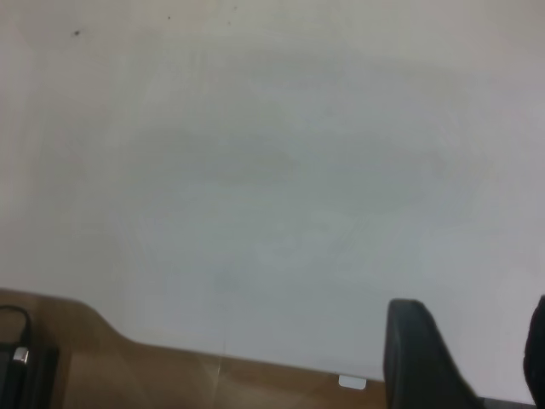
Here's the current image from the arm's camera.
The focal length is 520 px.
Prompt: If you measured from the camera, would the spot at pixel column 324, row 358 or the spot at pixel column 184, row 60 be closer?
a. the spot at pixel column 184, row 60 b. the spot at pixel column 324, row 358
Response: b. the spot at pixel column 324, row 358

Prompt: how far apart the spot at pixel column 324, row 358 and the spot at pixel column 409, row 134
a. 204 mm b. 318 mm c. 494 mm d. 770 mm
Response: a. 204 mm

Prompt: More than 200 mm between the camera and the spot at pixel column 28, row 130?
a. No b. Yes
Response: b. Yes

